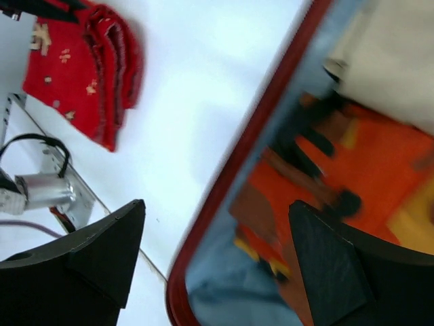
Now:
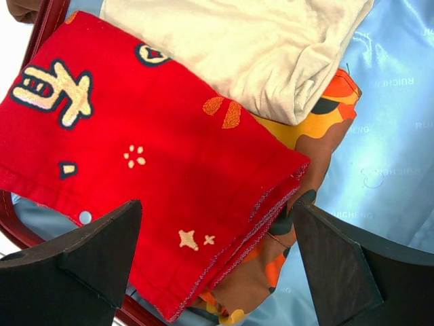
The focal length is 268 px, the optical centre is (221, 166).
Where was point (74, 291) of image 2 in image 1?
on the gripper
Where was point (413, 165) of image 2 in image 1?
out of view
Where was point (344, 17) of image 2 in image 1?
out of view
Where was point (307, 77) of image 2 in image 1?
out of view
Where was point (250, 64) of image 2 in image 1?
out of view
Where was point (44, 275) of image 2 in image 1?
on the gripper
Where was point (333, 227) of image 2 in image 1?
on the gripper
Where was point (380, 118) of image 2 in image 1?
out of view
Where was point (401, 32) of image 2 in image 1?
out of view
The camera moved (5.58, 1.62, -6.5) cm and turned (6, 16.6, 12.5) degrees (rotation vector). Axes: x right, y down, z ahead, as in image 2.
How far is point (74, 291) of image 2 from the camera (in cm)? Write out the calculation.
In image 1: it moves with the camera, so can't triangulate
Estimated depth ≈ 8.0 cm
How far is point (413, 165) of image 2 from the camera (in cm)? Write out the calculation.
In image 1: out of view, so can't triangulate
Estimated depth ≈ 26.9 cm
